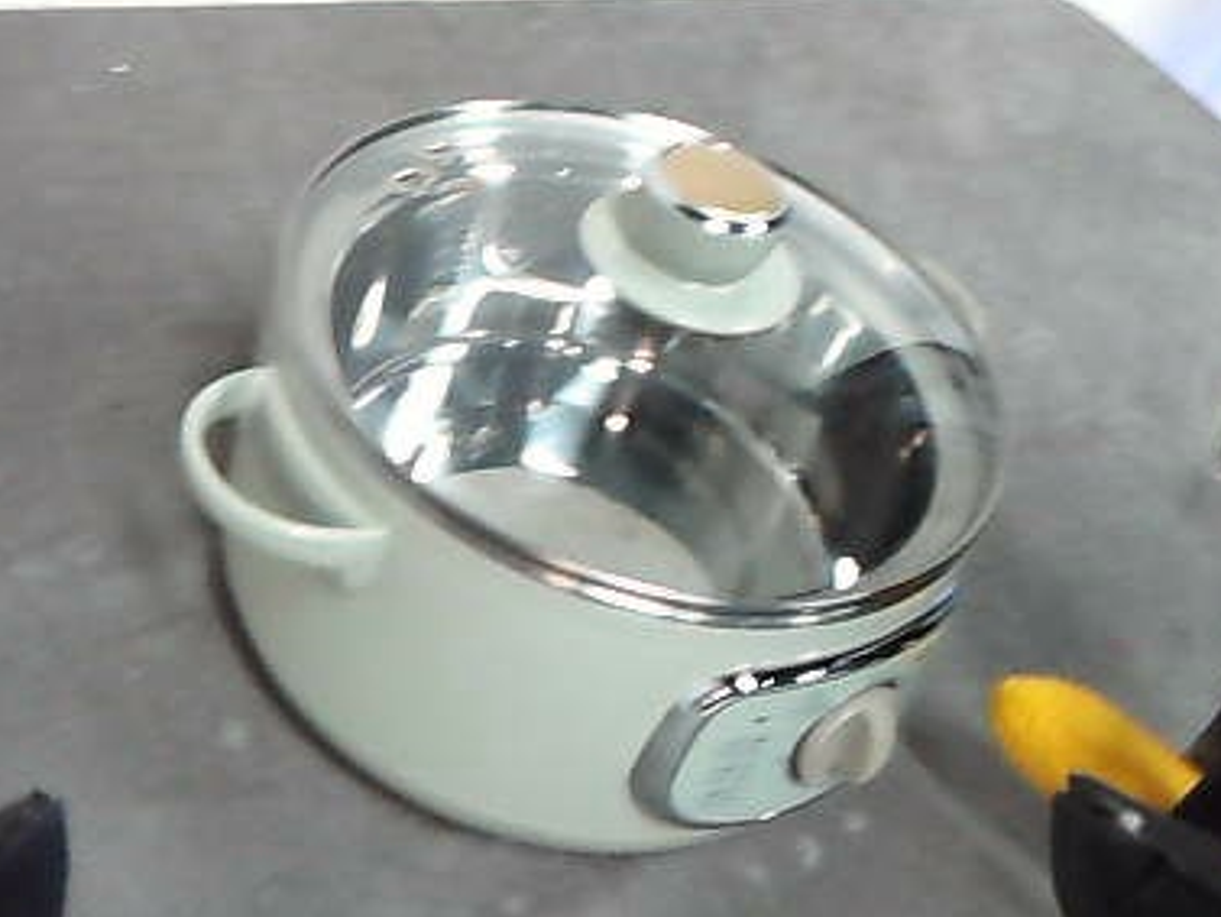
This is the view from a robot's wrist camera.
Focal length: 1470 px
Set the gripper width for the pot: how wide is it in m? Reply in plain English. Answer: Around 0.217 meters, I'd say.
What would the lid measure tip to tip in m? Reply in plain English. Answer: 0.231 meters end to end.
Which is nearer to the camera, would you say: the corn or the pot? Reply in plain English. Answer: Looks like the pot.
